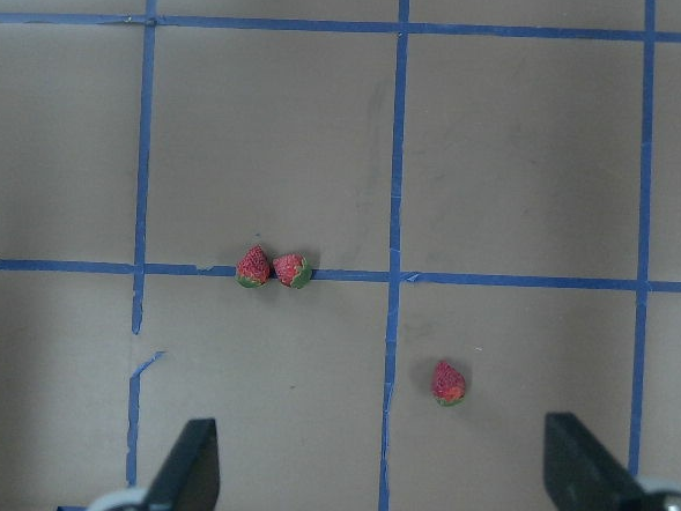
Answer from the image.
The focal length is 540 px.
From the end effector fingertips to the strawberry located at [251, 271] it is 33.6 cm.
